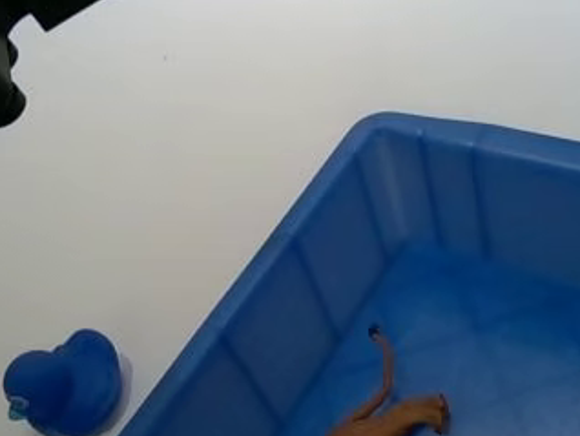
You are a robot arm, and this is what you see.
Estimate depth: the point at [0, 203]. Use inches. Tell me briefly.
It's 18.3 in away.
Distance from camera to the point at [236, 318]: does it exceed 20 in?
no
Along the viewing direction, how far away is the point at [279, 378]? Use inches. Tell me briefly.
Roughly 11.1 in.
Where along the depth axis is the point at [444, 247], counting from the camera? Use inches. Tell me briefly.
Close to 12.8 in.
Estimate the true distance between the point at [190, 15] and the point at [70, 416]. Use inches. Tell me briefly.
Roughly 13.2 in in a straight line.
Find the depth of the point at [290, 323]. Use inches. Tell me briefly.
About 11.0 in.
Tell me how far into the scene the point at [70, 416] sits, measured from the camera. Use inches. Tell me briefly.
It's about 12.2 in away.
